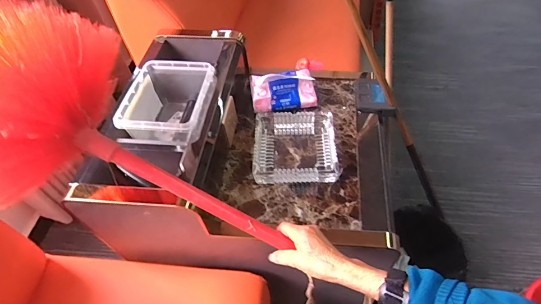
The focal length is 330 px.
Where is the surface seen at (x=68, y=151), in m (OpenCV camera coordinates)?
(-0.240, -0.001, 0.419)

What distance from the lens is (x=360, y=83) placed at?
2.764ft

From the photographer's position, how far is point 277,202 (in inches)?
26.35

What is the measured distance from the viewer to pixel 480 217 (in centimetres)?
140.6

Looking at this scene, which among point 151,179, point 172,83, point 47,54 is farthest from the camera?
point 172,83

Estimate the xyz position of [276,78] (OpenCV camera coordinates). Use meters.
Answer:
(0.016, -0.170, 0.778)

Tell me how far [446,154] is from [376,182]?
105.7cm

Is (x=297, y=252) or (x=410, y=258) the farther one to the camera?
(x=410, y=258)

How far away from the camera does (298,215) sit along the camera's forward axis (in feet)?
2.124

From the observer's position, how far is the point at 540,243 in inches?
52.85

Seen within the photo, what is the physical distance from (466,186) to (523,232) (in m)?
0.289

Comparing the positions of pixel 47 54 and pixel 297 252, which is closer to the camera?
pixel 47 54

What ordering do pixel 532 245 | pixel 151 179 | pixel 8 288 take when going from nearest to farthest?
pixel 151 179 → pixel 8 288 → pixel 532 245

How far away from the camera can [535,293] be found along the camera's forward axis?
1.086 metres

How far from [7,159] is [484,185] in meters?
1.686

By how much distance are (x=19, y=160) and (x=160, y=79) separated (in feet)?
1.526

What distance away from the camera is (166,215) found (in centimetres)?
58.3

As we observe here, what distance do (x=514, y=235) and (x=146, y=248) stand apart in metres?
1.464

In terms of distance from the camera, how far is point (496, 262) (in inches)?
51.48

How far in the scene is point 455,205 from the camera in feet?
4.723

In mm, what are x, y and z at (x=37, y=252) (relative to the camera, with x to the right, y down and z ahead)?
(-471, 205, 722)

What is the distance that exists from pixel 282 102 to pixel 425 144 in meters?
1.019

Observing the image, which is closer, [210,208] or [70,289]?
[210,208]
